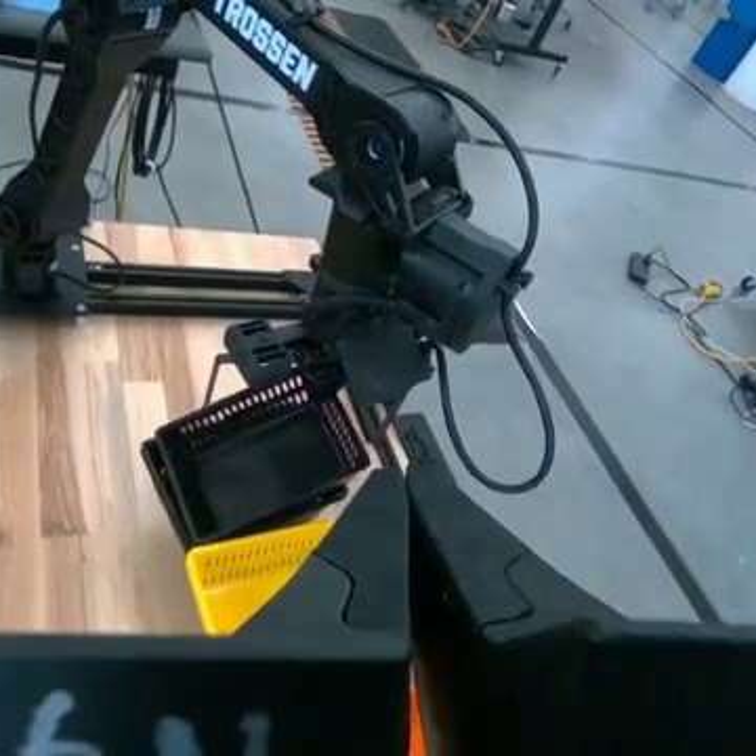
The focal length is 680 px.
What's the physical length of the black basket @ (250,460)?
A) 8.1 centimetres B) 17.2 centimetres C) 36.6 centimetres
B) 17.2 centimetres
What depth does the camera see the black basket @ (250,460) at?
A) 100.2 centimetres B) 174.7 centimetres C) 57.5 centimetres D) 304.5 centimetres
C) 57.5 centimetres
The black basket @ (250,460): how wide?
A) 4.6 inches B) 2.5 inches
A) 4.6 inches
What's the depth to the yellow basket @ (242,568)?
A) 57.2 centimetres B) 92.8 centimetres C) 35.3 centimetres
A) 57.2 centimetres
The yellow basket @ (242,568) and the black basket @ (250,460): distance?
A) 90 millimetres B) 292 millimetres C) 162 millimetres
A) 90 millimetres
